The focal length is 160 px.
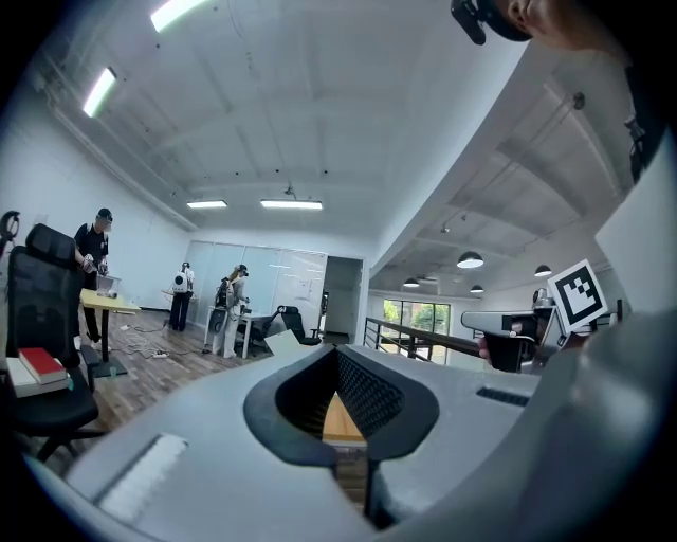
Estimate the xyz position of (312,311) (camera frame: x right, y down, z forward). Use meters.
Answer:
(-0.537, 1.006, 3.510)

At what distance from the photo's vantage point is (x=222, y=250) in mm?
3896

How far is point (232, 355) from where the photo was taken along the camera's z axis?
2260mm

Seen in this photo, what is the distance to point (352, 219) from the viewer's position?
4120 mm

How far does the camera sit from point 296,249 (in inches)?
153.55

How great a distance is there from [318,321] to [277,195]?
126.40 inches

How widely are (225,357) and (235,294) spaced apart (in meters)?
1.100

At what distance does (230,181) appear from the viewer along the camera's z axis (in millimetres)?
3212

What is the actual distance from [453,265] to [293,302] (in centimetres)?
622.9

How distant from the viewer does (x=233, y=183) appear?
3202 millimetres

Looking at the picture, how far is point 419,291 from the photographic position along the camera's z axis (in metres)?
6.295

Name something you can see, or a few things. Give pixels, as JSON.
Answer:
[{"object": "table", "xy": [341, 419]}]

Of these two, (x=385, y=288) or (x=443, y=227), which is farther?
(x=385, y=288)

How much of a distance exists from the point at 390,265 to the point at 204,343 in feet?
21.800

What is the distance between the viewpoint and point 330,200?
12.106 ft

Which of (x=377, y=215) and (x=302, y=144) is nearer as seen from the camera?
(x=302, y=144)

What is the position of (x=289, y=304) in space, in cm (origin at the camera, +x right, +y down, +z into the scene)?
(-108.6, 85.5, 354.8)
